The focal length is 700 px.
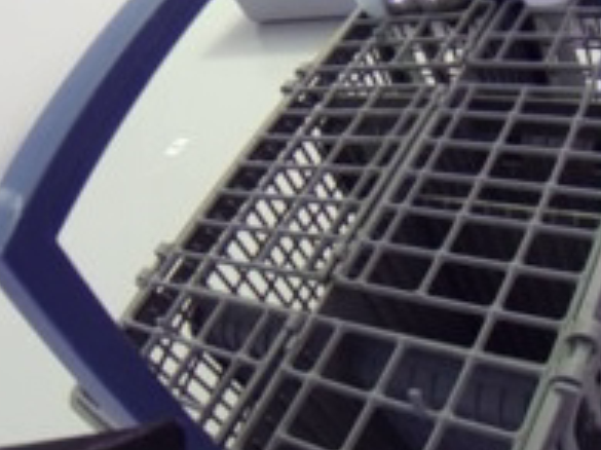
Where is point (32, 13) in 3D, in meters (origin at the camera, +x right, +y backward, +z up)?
(-0.303, -0.717, 0.235)

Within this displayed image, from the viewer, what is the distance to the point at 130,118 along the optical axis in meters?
0.633

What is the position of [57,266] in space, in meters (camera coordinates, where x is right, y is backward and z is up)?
(-0.044, -0.121, -0.007)

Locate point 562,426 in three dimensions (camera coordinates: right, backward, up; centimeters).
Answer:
(6.1, -15.1, -4.8)

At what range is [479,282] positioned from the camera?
0.184m

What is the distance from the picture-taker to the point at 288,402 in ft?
0.583

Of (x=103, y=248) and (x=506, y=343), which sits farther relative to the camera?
(x=103, y=248)

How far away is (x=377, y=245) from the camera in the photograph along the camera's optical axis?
199 millimetres

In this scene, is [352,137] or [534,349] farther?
[352,137]

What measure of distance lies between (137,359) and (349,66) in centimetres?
16.7

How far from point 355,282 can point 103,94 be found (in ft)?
0.313

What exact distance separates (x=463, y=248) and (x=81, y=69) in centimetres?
11.4

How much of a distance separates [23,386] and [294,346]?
321 millimetres

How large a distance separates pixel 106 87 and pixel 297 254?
0.107 meters

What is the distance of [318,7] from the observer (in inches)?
22.80

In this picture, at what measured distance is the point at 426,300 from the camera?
0.181 m

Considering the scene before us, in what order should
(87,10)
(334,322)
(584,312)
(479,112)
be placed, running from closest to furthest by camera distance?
(584,312), (334,322), (479,112), (87,10)

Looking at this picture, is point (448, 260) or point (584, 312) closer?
point (584, 312)

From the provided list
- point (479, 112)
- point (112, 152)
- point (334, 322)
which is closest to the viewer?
point (334, 322)

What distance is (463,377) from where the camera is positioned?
0.159 meters

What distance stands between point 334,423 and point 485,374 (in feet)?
0.139

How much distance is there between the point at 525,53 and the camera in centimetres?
24.1

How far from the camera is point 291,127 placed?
261 mm
